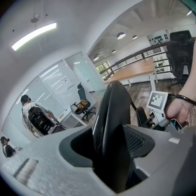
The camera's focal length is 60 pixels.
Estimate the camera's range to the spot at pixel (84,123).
1512 millimeters

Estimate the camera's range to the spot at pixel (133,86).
1805 millimeters

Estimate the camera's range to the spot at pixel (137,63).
1016 millimeters

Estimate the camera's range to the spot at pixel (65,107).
2146 millimeters

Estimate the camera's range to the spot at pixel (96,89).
3706 millimeters

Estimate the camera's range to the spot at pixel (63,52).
1986 millimeters

